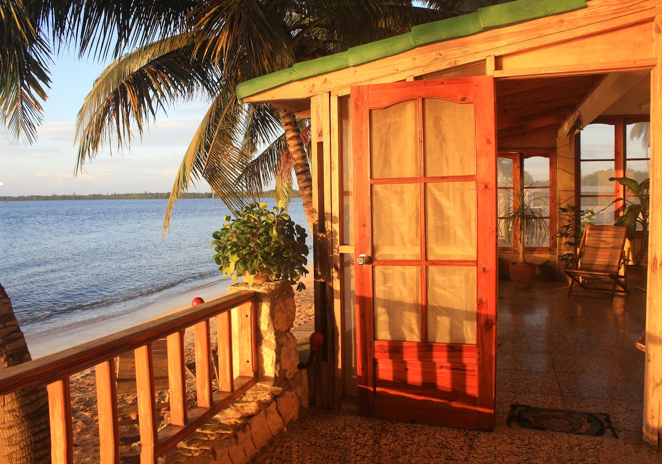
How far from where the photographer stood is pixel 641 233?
7259 millimetres

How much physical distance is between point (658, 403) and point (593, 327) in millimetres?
2562

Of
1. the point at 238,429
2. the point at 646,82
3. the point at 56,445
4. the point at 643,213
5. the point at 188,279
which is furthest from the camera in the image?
the point at 188,279

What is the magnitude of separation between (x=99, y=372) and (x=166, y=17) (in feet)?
20.0

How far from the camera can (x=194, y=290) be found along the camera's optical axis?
15.5m

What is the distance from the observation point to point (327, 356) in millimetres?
3352

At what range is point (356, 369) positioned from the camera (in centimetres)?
337

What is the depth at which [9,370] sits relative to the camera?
157 cm

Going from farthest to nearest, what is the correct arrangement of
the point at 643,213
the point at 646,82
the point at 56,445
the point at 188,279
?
the point at 188,279
the point at 643,213
the point at 646,82
the point at 56,445

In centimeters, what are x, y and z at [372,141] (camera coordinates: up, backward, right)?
(56, -303, 26)

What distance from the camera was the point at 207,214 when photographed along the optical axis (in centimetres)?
5823

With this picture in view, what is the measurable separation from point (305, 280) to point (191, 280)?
18.3 feet

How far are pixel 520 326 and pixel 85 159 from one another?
611 cm

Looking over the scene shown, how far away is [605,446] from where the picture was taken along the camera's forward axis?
2774 mm

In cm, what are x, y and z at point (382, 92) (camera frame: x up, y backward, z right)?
(85, -298, 31)

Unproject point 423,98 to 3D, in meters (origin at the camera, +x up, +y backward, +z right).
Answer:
(0.80, -2.92, 0.55)

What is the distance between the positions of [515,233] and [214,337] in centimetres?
512

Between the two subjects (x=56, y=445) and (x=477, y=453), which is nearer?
(x=56, y=445)

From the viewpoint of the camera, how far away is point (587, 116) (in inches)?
251

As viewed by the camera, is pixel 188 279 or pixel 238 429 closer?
pixel 238 429

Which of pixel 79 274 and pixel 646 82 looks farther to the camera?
pixel 79 274

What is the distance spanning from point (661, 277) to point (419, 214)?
134 centimetres

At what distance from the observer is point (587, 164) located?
772 centimetres
